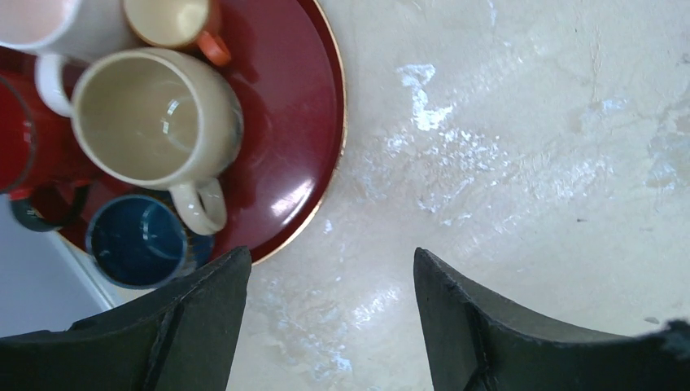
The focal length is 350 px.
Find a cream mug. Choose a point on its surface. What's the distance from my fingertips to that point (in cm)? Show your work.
Where the fingertips would meet: pixel (331, 256), depth ~ 14.8 cm
Cream mug: pixel (159, 126), depth ~ 29.8 cm
Ahead = object depth - fingertip depth = 29.8 - 14.8 = 15.0 cm
Right of the fingertips ~ -15.6 cm
Down from the fingertips ~ -8.6 cm
Straight-line distance = sqrt(ahead**2 + right**2 + down**2) = sqrt(15.0**2 + (-15.6)**2 + (-8.6)**2) = 23.3 cm
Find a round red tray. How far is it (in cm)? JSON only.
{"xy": [283, 71], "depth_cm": 30.0}
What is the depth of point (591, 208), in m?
0.316
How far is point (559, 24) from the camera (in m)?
0.292
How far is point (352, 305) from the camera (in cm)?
33.8
